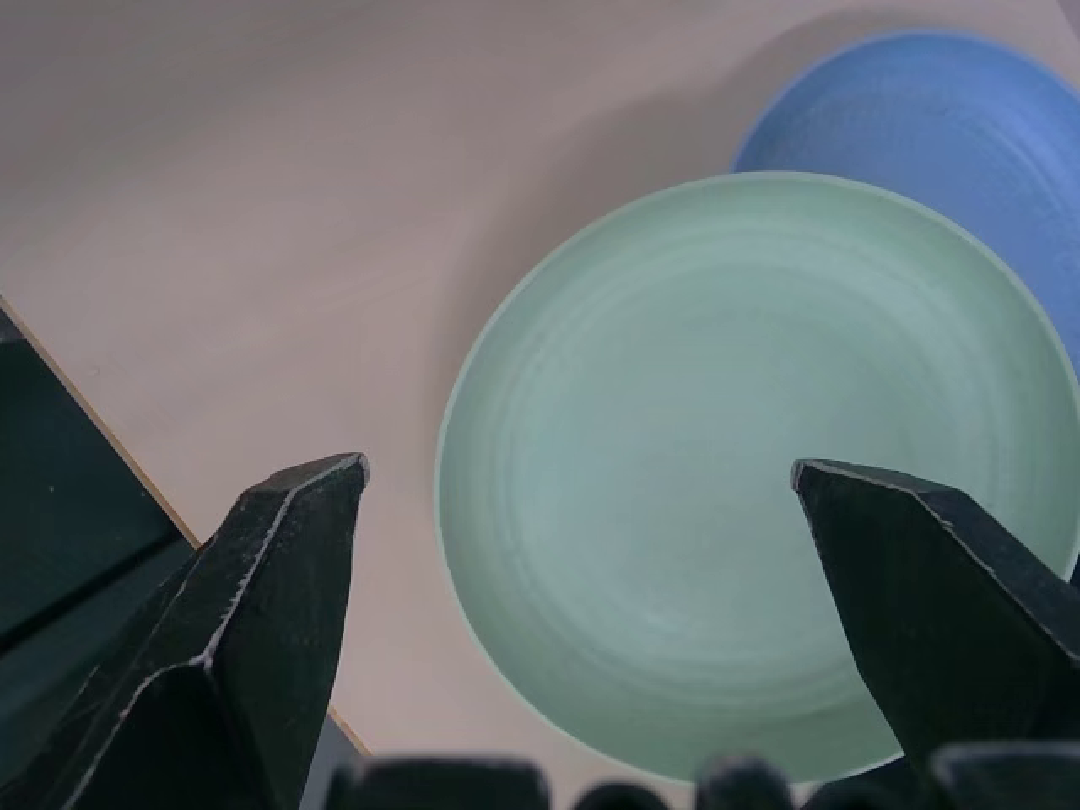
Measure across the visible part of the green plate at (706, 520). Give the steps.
Actual span: about 19.3 cm
Endpoints: (531, 704), (975, 238)
Span in pixels = sqrt((975 - 531)^2 + (704 - 238)^2) = 644 px
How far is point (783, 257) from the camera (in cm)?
21.2
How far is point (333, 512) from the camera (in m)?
0.088
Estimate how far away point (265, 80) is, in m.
0.220
